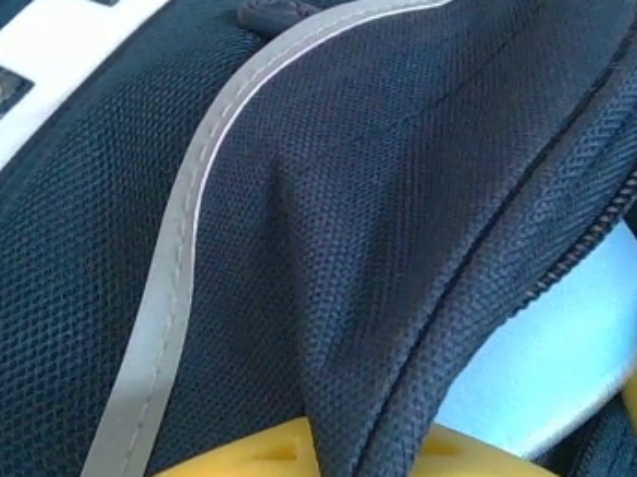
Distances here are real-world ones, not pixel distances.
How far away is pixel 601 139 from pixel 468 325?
30mm

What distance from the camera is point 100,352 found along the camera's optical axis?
0.14 metres

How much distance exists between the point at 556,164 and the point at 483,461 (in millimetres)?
35

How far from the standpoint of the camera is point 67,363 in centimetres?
13.8

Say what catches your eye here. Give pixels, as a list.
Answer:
- white patches [37, 50]

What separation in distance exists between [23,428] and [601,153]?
109 millimetres

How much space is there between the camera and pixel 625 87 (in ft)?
0.30

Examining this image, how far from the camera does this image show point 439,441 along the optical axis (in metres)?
0.08

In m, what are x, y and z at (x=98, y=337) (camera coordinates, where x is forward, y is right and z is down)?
(0.139, -0.041, 0.018)

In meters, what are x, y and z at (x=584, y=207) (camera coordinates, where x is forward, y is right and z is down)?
(0.089, 0.033, -0.004)

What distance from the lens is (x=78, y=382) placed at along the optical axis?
0.14 metres

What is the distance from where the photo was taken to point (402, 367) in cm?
7.6

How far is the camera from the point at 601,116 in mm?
88

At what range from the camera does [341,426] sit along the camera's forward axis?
0.248 feet
